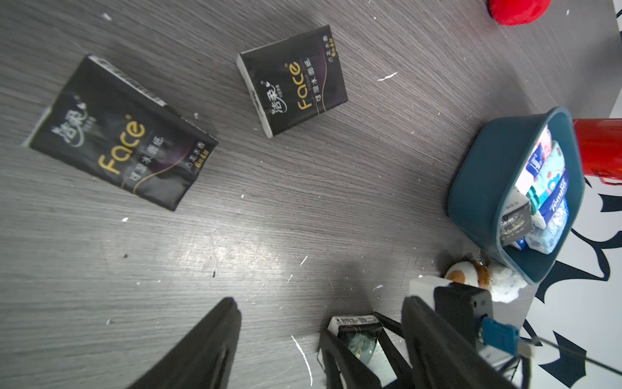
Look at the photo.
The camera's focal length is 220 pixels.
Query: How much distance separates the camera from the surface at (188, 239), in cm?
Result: 14.8
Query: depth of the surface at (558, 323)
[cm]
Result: 55.3
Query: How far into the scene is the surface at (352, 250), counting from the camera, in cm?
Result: 22.1
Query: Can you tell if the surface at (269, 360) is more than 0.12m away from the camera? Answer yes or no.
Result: Yes
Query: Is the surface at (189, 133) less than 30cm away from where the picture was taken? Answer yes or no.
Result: Yes
